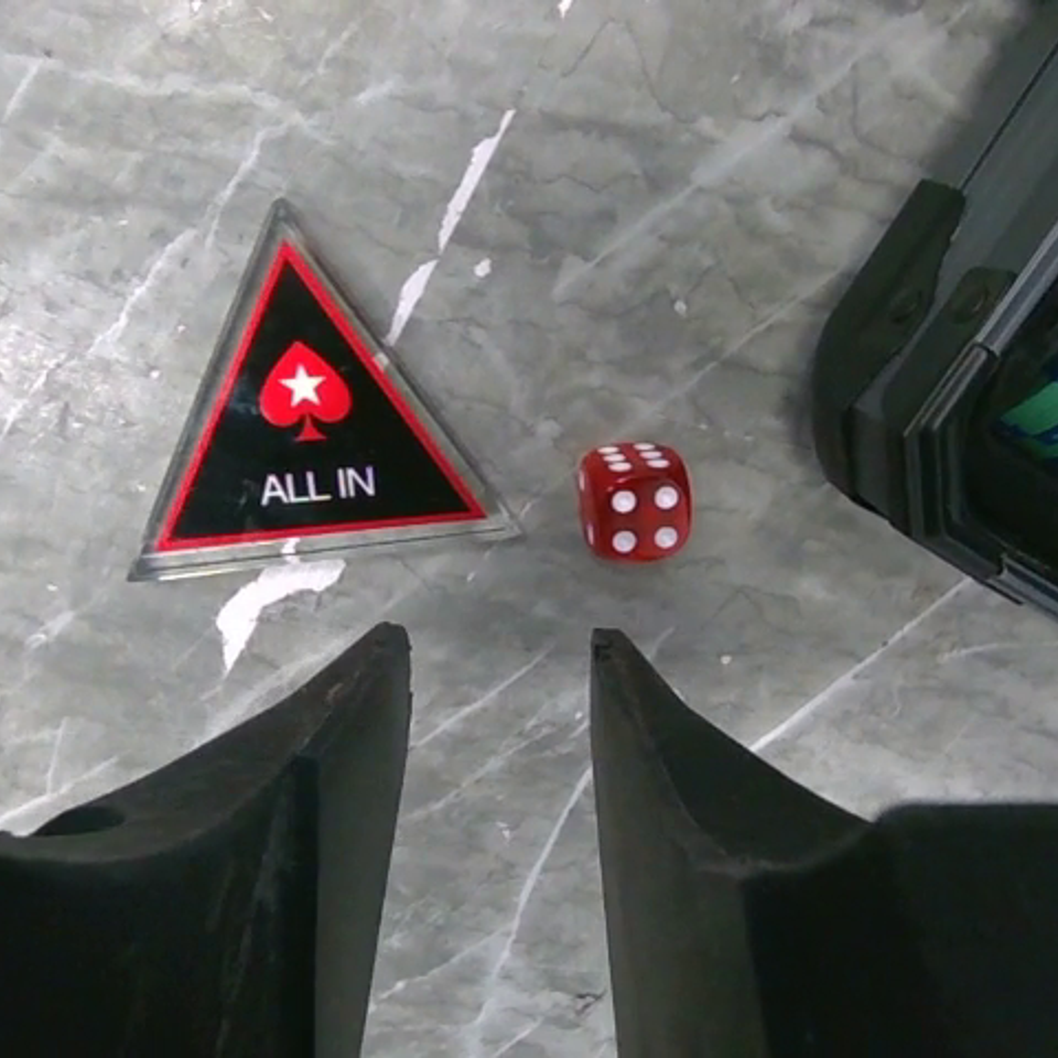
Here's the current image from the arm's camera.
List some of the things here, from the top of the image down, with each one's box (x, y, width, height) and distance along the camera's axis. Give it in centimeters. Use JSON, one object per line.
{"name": "black triangular all-in button", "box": [132, 203, 384, 377], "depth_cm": 16.5}
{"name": "red dice", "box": [577, 443, 115, 119], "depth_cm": 16.8}

